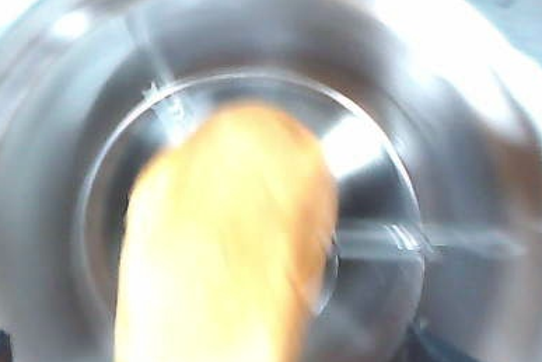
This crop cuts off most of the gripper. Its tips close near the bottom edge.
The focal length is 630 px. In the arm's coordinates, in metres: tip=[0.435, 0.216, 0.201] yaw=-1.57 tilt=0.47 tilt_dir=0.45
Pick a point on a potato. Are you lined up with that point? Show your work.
Potato: at (224, 270)
Spot straight below the gripper: (236, 325)
Gap right in the image: about -0.003 m
Gap up in the image: about 0.013 m
Image right, in the arm's axes = (cos(yaw), sin(yaw)) = (cos(-1.57), sin(-1.57)) = (0.001, -1.000)
Image up, in the arm's axes = (-sin(yaw), cos(yaw)) = (1.000, 0.001)
Move = gap right * image right + gap up * image up = -0.003 * (0.001, -1.000) + 0.013 * (1.000, 0.001) = (0.013, 0.003) m
New position = tip + move = (0.435, 0.216) + (0.013, 0.003) = (0.448, 0.219) m
Distance to move = sqrt(0.013^2 + 0.003^2) = 0.013 m
Lined up (within 0.02 m)? 0.013 < 0.02, so yes
